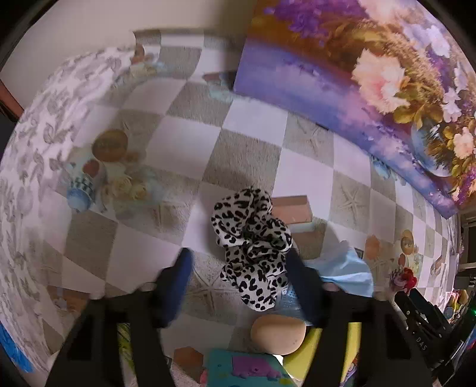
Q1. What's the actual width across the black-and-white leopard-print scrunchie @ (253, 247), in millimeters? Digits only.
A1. 54

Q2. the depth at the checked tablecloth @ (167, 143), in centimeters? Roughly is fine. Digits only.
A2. 17

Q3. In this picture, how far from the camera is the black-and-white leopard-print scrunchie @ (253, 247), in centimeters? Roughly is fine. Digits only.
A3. 13

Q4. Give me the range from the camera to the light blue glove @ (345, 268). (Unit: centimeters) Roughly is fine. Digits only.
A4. 13

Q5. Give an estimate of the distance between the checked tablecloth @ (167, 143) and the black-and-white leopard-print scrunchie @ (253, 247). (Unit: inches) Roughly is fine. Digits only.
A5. 5

